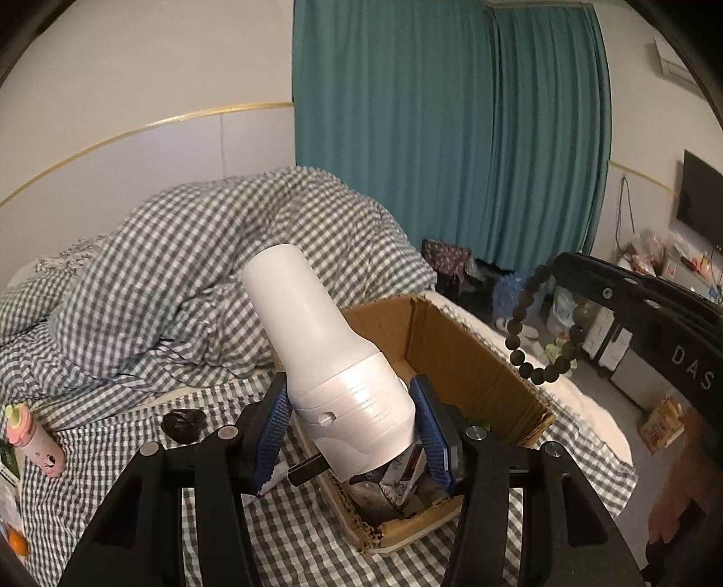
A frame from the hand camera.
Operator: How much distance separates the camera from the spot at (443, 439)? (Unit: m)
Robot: 0.072 meters.
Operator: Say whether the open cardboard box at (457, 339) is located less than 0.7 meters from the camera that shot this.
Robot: Yes.
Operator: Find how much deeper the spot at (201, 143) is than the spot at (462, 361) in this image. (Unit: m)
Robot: 0.549 meters.
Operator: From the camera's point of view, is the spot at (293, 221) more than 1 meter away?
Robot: No.
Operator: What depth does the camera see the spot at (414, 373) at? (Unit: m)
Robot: 0.464 meters.
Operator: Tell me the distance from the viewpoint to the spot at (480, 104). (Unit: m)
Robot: 1.448 meters.
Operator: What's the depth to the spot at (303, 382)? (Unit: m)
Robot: 0.089 meters.
